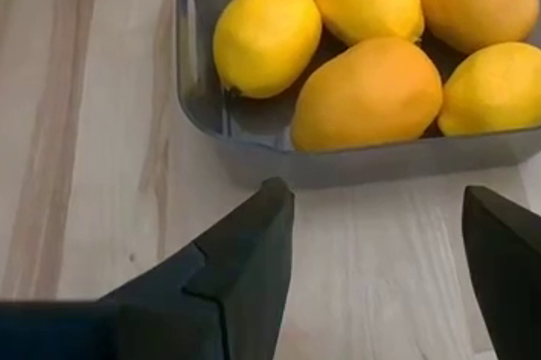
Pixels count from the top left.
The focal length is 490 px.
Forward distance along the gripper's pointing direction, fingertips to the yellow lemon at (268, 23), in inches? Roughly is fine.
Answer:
6 inches.
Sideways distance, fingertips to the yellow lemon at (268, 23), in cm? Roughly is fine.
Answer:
My estimate is 5 centimetres to the left.
